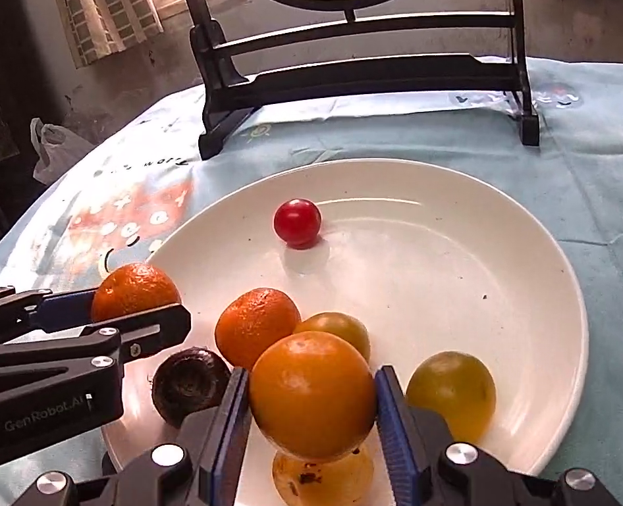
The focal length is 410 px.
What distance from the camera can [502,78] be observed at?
13.94 inches

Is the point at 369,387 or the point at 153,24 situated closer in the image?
the point at 369,387

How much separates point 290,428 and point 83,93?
1614 millimetres

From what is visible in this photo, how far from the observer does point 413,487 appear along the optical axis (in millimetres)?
67

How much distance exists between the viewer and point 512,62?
345mm

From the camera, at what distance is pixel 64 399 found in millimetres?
92

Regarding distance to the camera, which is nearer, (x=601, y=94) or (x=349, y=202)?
(x=349, y=202)

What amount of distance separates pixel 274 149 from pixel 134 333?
11.07 inches

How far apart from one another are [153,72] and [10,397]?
1334 millimetres

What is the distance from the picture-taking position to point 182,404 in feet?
0.584

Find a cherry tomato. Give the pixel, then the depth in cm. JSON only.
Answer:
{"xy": [297, 222], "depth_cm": 25.9}

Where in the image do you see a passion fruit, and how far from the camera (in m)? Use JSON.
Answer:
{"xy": [189, 385], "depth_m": 0.183}

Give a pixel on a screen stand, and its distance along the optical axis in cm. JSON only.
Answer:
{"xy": [360, 77], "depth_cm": 40.7}

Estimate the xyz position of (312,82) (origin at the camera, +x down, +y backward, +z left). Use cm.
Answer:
(-19.2, -42.8, -0.1)

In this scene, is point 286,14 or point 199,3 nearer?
point 199,3

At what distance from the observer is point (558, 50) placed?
0.782 meters

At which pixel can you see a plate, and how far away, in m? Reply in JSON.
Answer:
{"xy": [531, 373], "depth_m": 0.159}

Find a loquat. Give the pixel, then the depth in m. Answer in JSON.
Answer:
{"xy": [323, 483], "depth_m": 0.124}

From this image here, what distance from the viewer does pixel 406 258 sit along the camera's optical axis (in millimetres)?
244

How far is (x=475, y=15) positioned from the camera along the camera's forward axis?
324mm

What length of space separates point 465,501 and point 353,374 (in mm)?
50

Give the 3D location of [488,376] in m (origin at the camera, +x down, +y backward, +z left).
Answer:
(0.047, -0.141, -0.069)
